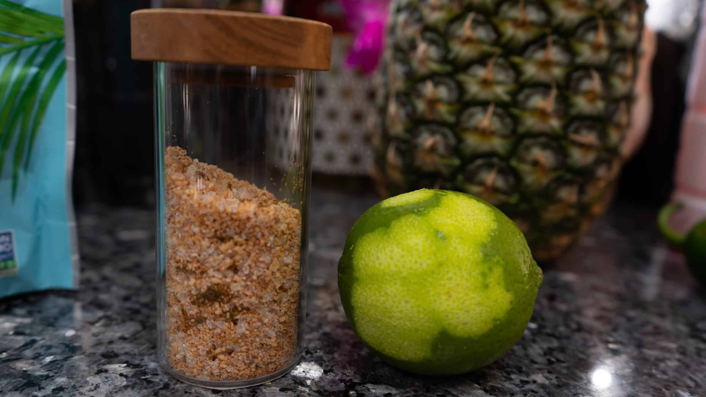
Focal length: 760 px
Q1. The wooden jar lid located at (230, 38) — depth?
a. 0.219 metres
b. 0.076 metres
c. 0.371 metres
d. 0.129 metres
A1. a.

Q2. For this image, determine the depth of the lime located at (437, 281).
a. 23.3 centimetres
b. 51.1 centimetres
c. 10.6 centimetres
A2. a.

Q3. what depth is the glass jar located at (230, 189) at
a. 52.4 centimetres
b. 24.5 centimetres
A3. b.

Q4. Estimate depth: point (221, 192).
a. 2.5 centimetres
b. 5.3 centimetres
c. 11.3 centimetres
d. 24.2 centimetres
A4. d.

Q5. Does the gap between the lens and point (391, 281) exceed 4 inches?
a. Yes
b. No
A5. a.

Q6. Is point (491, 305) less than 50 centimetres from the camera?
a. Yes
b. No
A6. a.

